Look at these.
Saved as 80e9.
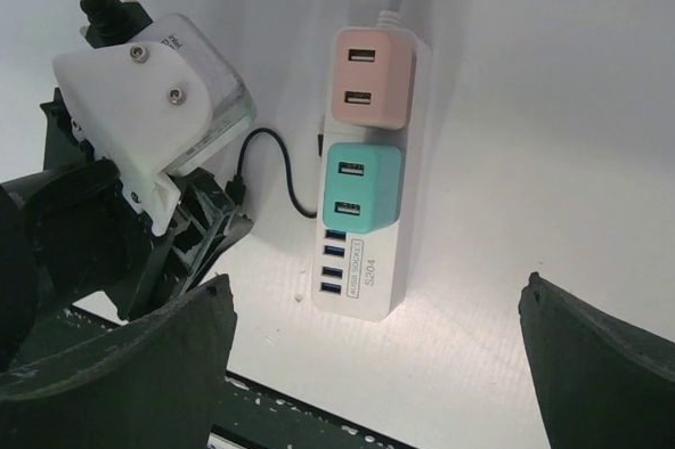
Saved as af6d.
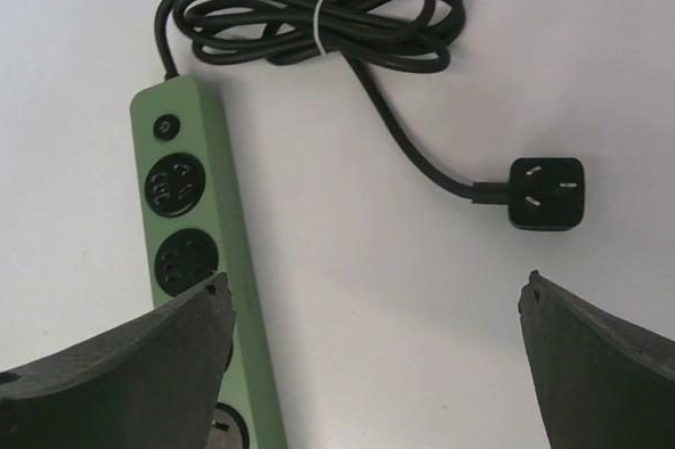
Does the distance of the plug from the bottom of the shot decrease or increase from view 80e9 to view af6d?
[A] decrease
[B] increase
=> A
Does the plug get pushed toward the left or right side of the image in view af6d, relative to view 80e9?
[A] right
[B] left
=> A
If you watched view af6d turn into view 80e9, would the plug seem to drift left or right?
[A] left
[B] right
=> A
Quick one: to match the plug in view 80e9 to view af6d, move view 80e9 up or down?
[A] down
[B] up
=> A
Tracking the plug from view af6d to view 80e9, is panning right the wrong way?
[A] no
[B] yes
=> B
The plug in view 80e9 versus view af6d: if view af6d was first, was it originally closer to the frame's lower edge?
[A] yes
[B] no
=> A
